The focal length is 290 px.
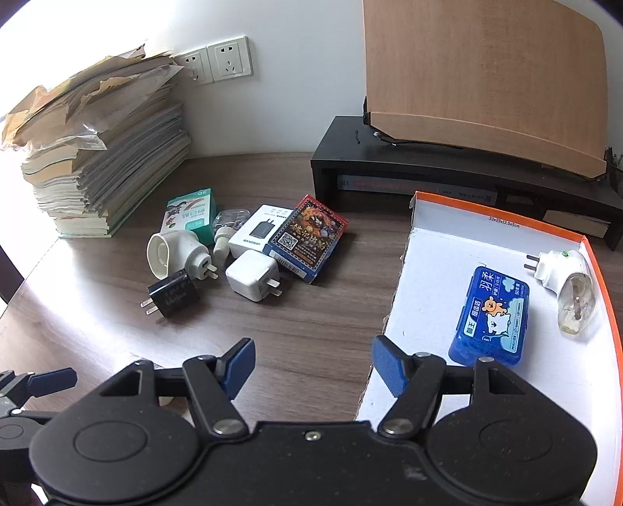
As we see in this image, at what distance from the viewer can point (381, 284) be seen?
284mm

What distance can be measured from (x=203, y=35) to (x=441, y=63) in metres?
0.439

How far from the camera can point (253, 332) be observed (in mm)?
258

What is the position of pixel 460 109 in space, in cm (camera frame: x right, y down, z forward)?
(19.1, -21.2, 29.9)

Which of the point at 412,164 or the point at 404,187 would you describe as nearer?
the point at 412,164

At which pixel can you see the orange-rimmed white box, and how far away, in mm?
(428, 265), 292 mm

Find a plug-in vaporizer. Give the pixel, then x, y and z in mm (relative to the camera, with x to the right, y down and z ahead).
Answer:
(563,286), at (247, 14, 208)

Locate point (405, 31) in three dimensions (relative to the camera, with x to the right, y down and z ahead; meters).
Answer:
(0.117, -0.307, 0.261)

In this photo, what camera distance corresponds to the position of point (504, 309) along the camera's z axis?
0.666 feet

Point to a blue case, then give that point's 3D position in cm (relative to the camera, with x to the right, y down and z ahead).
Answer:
[493, 317], at (14.4, 3.7, 20.0)

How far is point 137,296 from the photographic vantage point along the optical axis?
30.4 centimetres

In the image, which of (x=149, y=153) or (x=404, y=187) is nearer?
(x=404, y=187)

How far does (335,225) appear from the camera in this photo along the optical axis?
0.321 metres

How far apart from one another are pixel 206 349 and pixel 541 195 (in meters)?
0.472

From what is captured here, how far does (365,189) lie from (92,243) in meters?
0.468

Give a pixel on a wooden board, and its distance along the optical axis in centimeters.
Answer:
(487, 70), 25.8 centimeters

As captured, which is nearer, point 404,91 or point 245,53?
point 404,91

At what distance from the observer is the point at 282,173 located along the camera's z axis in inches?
18.65

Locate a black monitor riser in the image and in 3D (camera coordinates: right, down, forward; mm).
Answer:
(448, 171), at (154, -115, 293)

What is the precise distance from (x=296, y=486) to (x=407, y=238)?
318mm

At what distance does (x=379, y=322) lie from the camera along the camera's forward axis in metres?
0.253

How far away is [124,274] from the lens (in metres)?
0.335
